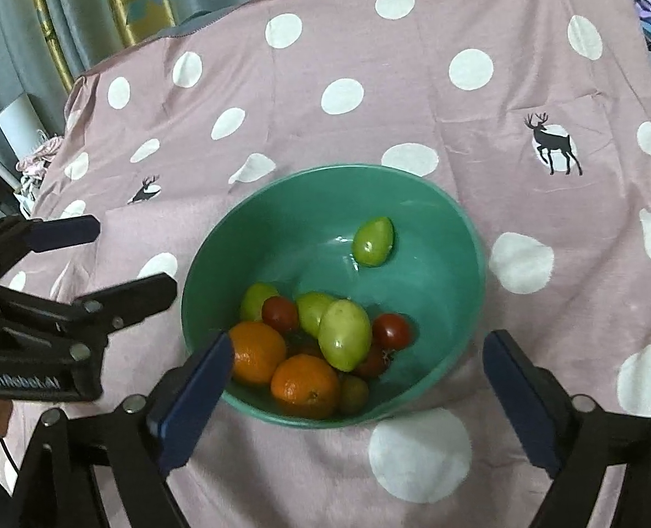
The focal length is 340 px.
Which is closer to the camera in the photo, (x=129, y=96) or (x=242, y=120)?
(x=242, y=120)

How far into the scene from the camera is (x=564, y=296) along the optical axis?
0.236m

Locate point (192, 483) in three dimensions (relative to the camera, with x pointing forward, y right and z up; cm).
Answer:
(18.5, -9.6, -15.2)

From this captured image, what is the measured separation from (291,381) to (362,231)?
145 mm

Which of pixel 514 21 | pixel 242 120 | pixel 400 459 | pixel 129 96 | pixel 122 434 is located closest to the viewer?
pixel 122 434

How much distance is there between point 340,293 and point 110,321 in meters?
0.203

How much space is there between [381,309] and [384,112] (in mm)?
311

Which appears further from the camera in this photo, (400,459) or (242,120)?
(242,120)

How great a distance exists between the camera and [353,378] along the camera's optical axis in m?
0.218

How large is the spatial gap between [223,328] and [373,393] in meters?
0.123

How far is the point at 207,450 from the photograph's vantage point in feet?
0.653

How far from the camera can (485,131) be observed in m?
0.379

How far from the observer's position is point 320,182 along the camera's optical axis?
0.283m

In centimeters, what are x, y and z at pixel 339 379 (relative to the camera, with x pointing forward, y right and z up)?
(21.0, 0.8, -7.5)

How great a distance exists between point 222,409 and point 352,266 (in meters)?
0.164

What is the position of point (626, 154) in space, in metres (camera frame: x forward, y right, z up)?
(0.298, 0.399, 0.142)

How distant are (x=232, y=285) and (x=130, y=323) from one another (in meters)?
0.158

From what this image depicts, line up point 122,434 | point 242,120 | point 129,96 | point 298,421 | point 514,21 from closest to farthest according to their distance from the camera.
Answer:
1. point 122,434
2. point 298,421
3. point 514,21
4. point 242,120
5. point 129,96

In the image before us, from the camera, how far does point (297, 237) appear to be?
31.2 centimetres

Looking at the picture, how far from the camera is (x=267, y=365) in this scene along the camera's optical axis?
207 mm

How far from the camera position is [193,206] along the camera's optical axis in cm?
37.8

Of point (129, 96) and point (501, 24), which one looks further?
point (129, 96)

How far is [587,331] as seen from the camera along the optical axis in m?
0.211
